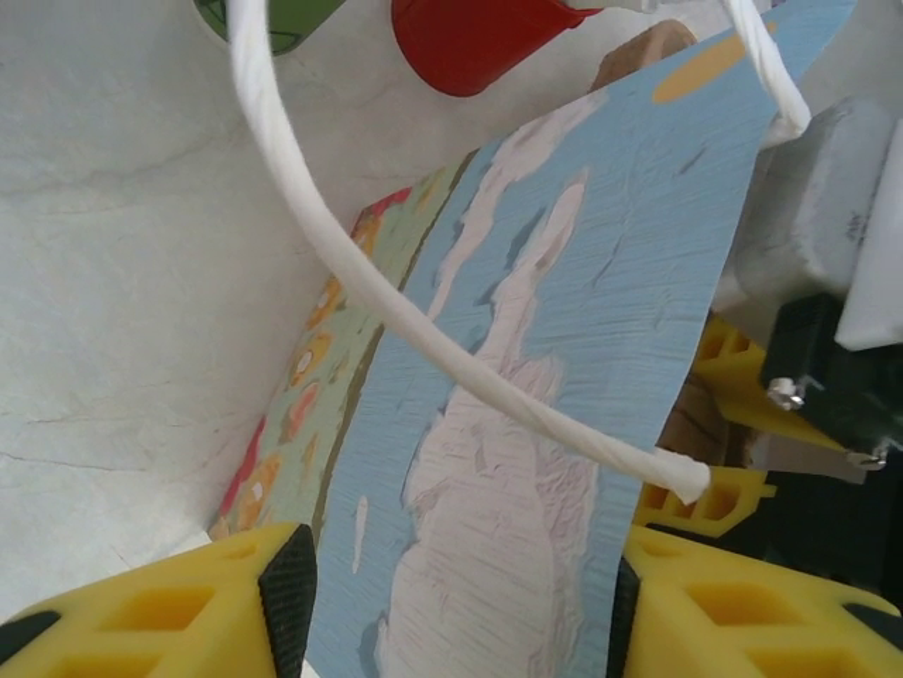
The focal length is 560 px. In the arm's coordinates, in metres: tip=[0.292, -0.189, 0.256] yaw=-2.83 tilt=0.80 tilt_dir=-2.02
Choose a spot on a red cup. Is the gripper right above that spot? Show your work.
Red cup: at (480, 36)
Going straight down, the gripper lands at: (180, 443)
Error right in the picture ≈ 0.142 m
Error up in the picture ≈ 0.236 m
Picture right, in the arm's axes = (cos(yaw), sin(yaw)) = (cos(-2.83), sin(-2.83)) = (-0.952, -0.307)
Picture up, in the arm's axes = (-sin(yaw), cos(yaw)) = (0.307, -0.952)
Move = error right × picture right + error up × picture up = 0.142 × (-0.952, -0.307) + 0.236 × (0.307, -0.952) = (-0.063, -0.268) m
Target = tip + move = (0.292, -0.189) + (-0.063, -0.268) = (0.229, -0.457) m
Length of the move = √((-0.063)² + (-0.268)²) = 0.275 m
Lined up (within 0.02 m)? 0.275 ≥ 0.02, so no
